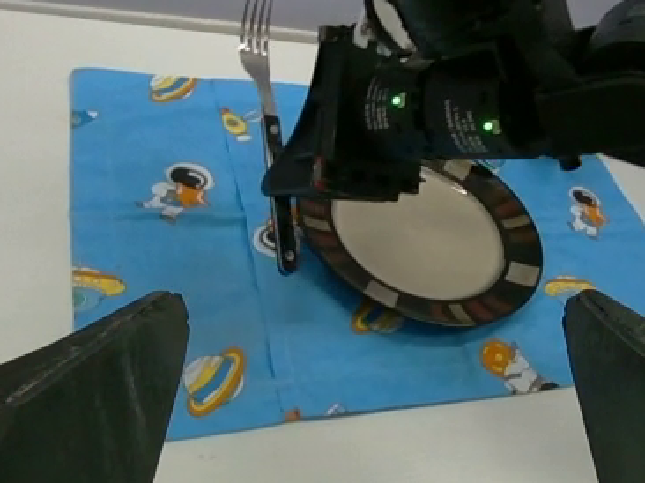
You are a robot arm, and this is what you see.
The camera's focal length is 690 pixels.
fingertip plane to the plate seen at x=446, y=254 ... 11in.
